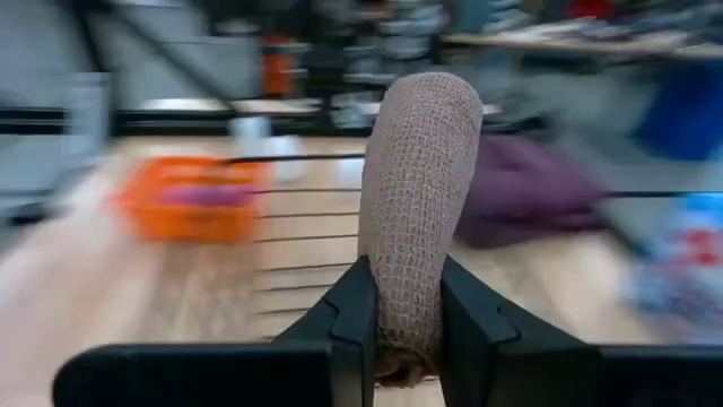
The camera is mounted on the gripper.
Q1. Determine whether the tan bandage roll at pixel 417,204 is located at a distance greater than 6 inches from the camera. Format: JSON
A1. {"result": false}

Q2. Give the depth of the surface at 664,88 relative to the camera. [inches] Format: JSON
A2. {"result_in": 99.9}

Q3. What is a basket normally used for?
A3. It is used for holding and carrying small items.

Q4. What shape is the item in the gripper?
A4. It is a long, roughly cylindrical shape with a rounded top.

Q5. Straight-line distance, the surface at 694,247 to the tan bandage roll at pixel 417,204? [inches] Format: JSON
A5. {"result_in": 14.0}

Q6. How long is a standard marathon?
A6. About 42.2 kilometres

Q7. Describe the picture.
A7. A black gripper holds a tan, woven-textured roll upright in front of a blurry, cluttered scene with an orange basket, a purple fabric item and a wire rack.

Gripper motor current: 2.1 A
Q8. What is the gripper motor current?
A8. 2.1 A

